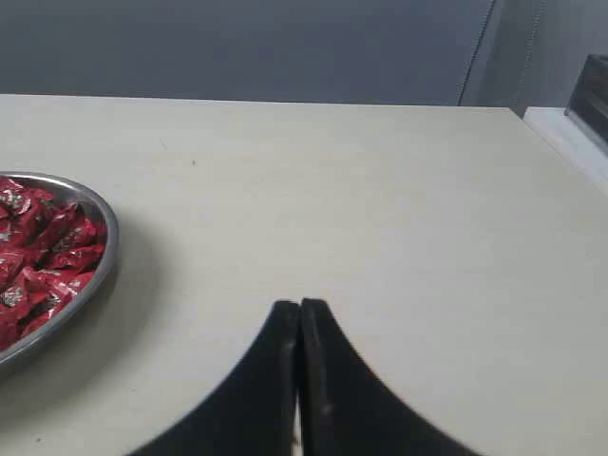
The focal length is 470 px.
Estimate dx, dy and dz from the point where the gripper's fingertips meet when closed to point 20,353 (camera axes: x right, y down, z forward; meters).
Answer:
(-0.159, 0.051, 0.148)

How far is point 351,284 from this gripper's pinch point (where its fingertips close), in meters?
0.260

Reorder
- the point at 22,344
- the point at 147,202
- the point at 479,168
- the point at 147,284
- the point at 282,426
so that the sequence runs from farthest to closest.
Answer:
the point at 479,168 > the point at 147,202 > the point at 147,284 > the point at 22,344 > the point at 282,426

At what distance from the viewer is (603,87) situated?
1.877 ft

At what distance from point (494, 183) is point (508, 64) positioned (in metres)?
0.575

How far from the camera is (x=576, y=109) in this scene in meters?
0.623

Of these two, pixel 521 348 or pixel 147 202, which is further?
pixel 147 202

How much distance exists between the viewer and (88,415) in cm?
27.5

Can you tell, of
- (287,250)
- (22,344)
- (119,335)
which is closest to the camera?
(22,344)

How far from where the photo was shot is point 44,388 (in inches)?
11.33

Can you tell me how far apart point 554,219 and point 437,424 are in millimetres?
275

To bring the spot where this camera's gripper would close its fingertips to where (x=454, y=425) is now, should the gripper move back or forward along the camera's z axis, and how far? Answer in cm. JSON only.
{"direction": "forward", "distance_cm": 16.3}

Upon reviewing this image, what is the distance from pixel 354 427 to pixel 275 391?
0.015m

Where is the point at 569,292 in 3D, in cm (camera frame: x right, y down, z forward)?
(21.7, 6.8, 38.4)

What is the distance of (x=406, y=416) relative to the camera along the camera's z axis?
0.069 meters

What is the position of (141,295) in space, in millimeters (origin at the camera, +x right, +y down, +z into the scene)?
(-120, 66, 352)

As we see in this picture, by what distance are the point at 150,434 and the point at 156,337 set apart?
6.9 centimetres

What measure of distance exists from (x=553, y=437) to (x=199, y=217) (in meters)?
0.316

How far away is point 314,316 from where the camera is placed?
105 mm

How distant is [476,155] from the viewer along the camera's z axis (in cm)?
56.7

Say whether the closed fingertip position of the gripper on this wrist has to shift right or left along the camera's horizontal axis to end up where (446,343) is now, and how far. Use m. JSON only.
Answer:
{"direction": "right", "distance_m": 0.103}

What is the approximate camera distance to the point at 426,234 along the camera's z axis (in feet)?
1.426

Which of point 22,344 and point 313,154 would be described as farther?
point 313,154

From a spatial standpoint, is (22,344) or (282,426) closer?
(282,426)

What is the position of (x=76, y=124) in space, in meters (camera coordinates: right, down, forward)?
(-0.272, -0.101, 0.570)

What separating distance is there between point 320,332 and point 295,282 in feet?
0.913

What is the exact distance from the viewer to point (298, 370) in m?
0.093
